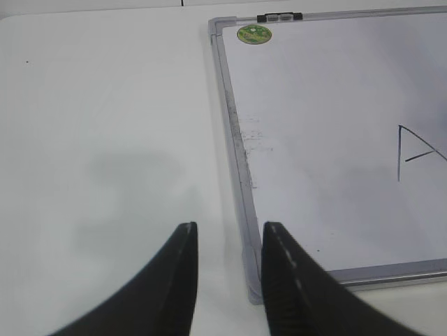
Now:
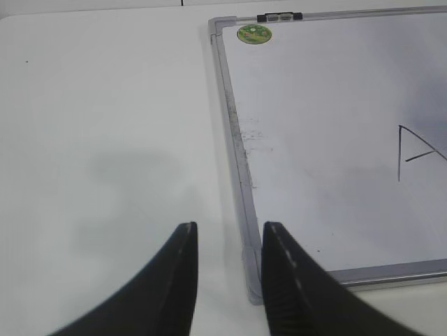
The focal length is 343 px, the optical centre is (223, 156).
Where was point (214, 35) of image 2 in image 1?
[214, 35]
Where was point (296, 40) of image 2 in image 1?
[296, 41]
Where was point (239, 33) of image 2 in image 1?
[239, 33]
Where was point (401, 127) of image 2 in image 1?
[401, 126]
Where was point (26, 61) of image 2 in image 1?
[27, 62]
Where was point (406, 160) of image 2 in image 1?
[405, 160]
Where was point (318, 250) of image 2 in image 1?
[318, 250]
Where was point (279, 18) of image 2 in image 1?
[279, 18]
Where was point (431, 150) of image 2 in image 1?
[430, 150]
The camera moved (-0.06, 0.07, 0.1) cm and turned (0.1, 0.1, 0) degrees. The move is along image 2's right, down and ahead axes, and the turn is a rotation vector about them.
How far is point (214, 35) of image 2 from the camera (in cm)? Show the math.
Same point in image 1: (214, 35)
Lens distortion: small
Without the rotation = (214, 35) rotated by (-0.1, -0.1, 0) degrees = (213, 36)
Parallax in x = 213 − 214 = -1 px, too small to triangulate
Depth ≈ 54.0 cm
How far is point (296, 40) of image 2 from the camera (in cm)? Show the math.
Same point in image 1: (296, 41)
Lens distortion: small
Without the rotation = (296, 41) rotated by (-0.1, -0.1, 0) degrees = (295, 42)
Parallax in y = 42 − 40 = 2 px, too small to triangulate
Depth ≈ 53.1 cm
